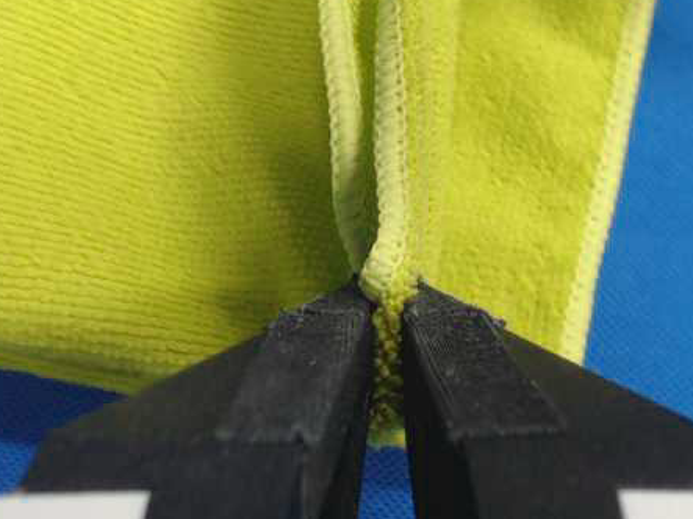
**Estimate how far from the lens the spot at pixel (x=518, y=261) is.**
0.181 m.

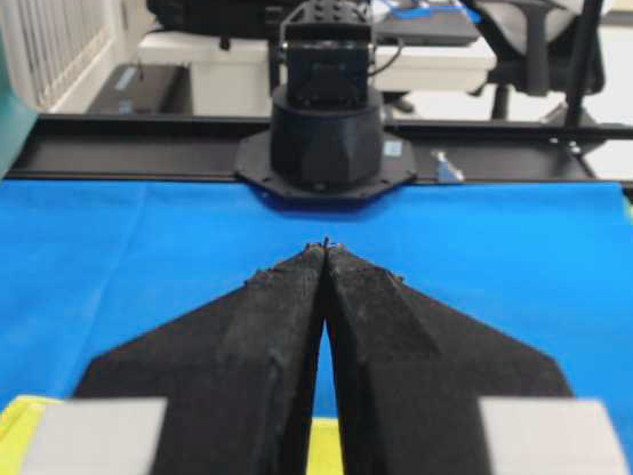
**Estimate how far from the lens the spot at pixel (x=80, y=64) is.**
1.305 m.

